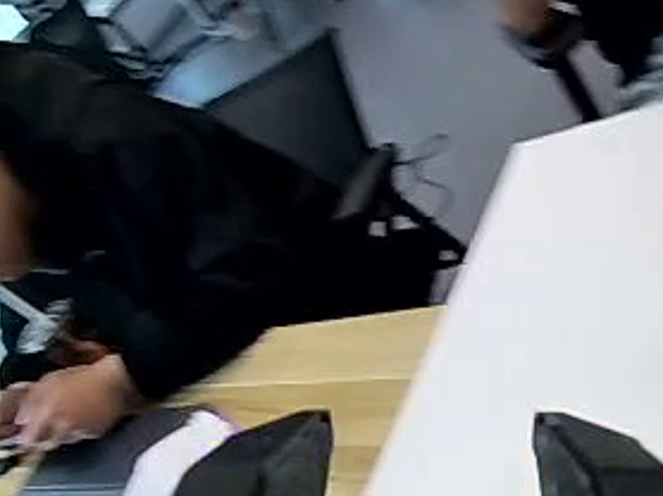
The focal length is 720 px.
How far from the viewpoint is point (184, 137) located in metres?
0.97

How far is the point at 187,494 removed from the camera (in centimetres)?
7.2

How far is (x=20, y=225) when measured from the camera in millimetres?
1022

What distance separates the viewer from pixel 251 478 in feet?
0.24

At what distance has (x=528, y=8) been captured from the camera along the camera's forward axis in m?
1.14

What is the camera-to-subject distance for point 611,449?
74 millimetres

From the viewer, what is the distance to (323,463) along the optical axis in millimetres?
94
